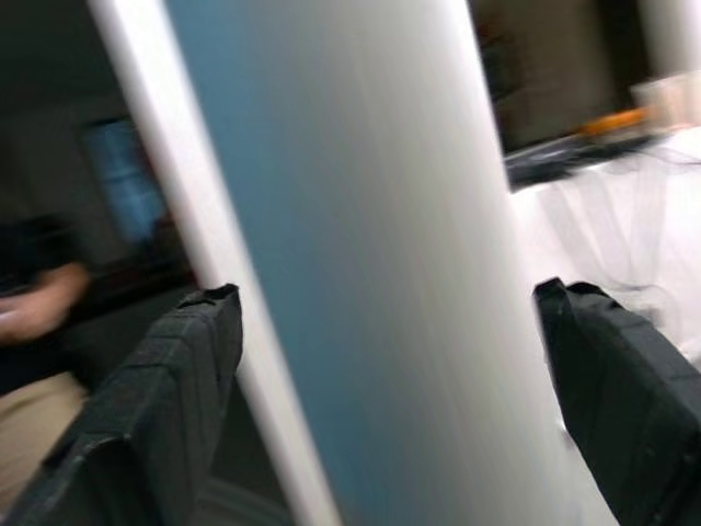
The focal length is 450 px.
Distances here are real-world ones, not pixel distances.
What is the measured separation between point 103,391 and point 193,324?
0.062 ft

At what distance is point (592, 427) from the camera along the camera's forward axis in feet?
0.258

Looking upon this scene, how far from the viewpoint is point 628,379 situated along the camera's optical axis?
0.224 ft

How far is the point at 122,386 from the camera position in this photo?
64 millimetres

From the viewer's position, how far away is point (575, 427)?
0.276ft

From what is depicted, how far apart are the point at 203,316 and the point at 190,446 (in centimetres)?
2.3

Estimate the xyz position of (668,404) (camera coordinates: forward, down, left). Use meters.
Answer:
(0.061, 0.020, -0.043)

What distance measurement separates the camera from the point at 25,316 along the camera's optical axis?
90.7 centimetres

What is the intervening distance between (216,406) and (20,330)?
3.462 ft

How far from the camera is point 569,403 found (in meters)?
0.086

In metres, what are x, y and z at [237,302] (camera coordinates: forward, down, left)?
(0.099, 0.010, 0.026)

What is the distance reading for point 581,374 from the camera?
0.268 ft

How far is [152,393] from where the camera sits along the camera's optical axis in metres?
0.063

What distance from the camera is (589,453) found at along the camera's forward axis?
8.1 centimetres

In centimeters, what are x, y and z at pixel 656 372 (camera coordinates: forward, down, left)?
(6.5, 1.7, -4.4)

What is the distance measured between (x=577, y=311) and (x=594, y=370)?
0.011m
